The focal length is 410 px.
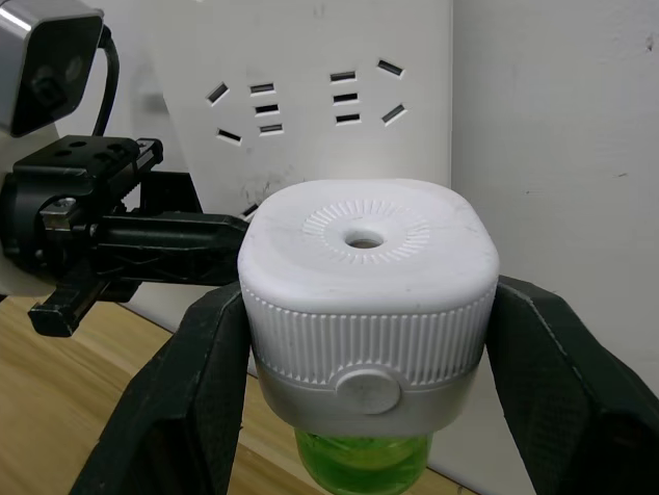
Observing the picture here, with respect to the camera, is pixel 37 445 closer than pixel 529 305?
No

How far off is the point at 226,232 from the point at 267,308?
0.054 metres

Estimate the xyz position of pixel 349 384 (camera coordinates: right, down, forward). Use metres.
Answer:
(0.004, 0.026, 0.079)

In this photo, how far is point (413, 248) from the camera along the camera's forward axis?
8.6 centimetres

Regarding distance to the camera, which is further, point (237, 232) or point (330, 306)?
point (237, 232)

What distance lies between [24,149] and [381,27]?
0.400ft

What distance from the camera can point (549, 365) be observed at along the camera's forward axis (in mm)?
68

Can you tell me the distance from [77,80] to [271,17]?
0.256 feet

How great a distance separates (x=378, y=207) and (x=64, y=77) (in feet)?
0.363

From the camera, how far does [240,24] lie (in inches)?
4.22

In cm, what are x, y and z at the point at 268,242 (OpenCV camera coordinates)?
(-1.3, -0.1, 8.8)

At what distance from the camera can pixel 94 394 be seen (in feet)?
1.182

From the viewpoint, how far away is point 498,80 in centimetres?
15.5

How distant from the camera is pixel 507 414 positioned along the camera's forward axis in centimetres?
8.4

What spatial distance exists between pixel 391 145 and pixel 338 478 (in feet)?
0.311

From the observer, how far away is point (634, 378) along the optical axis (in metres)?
0.062

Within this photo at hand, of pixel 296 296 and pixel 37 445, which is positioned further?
pixel 37 445

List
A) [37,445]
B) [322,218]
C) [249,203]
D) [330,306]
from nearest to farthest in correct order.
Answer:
[330,306] < [322,218] < [249,203] < [37,445]

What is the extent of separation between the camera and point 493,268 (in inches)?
3.17

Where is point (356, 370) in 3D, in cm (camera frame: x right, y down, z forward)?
(0.5, 2.3, 7.8)

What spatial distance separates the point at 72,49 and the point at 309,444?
13.6 centimetres

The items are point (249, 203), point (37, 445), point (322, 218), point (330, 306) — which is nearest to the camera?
point (330, 306)

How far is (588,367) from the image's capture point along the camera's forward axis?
2.45 inches
